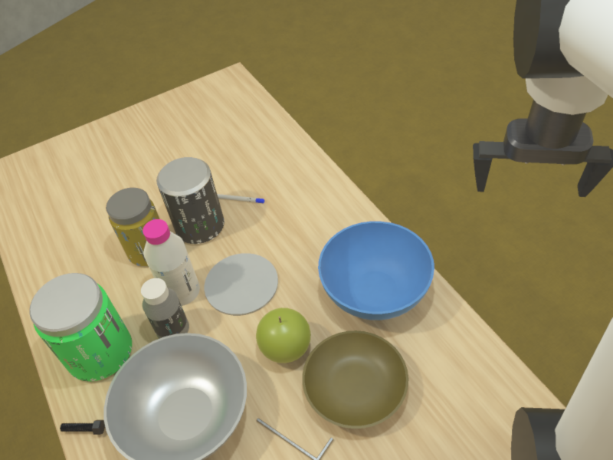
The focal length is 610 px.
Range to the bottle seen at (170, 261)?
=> Roughly 29 in from the viewpoint.
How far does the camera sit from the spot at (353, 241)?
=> It's about 32 in away.
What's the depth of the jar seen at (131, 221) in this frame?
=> Close to 31 in.
